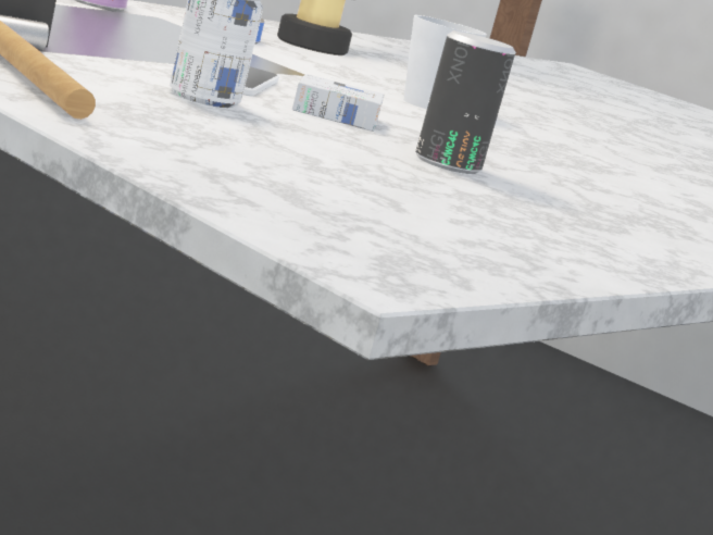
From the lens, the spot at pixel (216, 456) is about 257 cm away.
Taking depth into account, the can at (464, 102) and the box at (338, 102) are 16 cm apart.
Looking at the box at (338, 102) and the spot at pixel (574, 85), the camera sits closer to the box at (338, 102).
